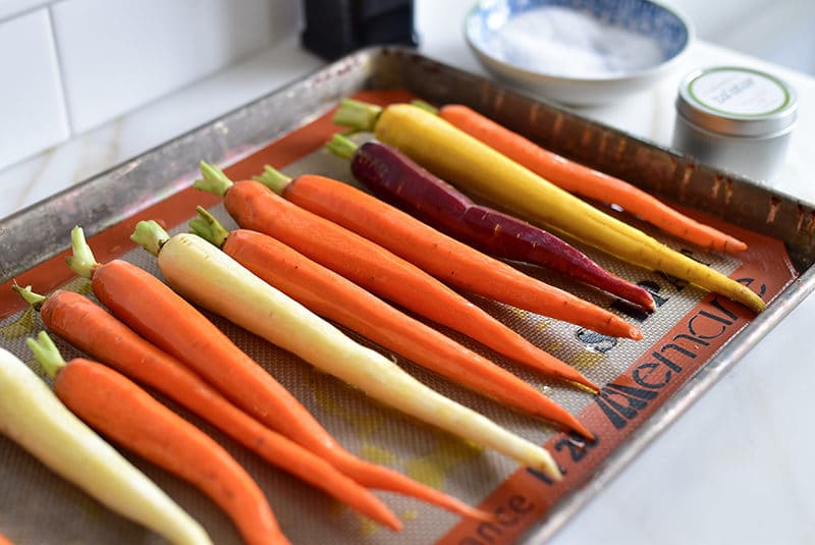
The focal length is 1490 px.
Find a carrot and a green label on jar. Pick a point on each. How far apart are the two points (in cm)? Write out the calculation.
Carrot: pixel (530, 193), depth ≈ 74.0 cm
Green label on jar: pixel (739, 92), depth ≈ 77.9 cm
Gap across the image ≈ 12.5 cm
Depth gap = 77.9 - 74.0 = 3.9 cm
Total distance = √(gap across the image² + depth gap²) = √(12.5² + 3.9²) = 13.1 cm
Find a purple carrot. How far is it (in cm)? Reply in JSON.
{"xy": [475, 217], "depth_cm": 71.9}
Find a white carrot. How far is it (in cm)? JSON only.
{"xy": [319, 340], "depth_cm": 65.0}
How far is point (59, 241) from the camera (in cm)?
72.2
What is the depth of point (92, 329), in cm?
65.1
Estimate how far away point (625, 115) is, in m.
0.848
